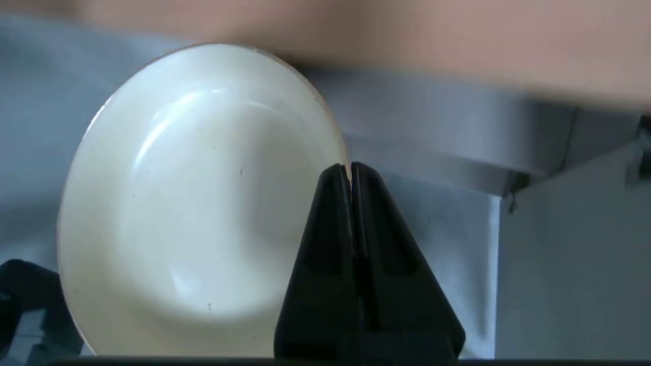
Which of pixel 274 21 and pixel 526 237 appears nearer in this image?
pixel 274 21

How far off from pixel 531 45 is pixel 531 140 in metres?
0.355

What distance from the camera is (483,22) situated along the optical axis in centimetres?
18.5

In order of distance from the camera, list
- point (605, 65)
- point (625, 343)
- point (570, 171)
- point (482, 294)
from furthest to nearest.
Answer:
point (482, 294) → point (570, 171) → point (625, 343) → point (605, 65)

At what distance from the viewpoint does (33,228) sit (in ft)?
1.896

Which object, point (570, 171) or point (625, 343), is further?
point (570, 171)

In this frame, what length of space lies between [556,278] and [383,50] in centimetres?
38.4

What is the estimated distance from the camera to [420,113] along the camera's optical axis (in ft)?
1.721

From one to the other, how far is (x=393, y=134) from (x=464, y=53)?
13.75 inches

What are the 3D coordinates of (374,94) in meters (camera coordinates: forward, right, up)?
(0.551, 0.083, 0.147)

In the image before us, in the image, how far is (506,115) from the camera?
1.607ft

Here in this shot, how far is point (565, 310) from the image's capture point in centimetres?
37.8

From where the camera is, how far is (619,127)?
0.352 metres

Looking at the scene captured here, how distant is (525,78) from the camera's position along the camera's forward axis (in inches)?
6.76

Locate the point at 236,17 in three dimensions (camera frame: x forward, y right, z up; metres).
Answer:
(0.230, -0.062, 0.115)

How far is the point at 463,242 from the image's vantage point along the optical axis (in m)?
0.799

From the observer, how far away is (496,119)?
492 millimetres

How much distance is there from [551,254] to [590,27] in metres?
0.351

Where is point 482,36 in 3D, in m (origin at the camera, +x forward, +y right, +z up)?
(0.183, 0.088, 0.081)

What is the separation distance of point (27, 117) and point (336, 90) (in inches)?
18.58

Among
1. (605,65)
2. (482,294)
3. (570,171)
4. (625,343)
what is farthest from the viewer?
(482,294)

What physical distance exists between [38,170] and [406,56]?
610 mm

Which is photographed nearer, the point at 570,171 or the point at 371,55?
the point at 371,55
